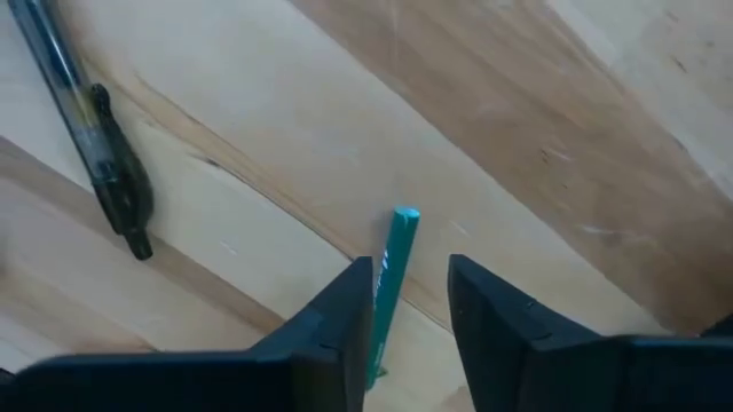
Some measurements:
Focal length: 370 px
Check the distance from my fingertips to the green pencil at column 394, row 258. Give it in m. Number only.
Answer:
0.018
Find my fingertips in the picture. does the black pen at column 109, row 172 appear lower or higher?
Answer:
higher
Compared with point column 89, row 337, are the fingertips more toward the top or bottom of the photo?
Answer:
top
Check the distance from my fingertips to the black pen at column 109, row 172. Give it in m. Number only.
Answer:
0.097
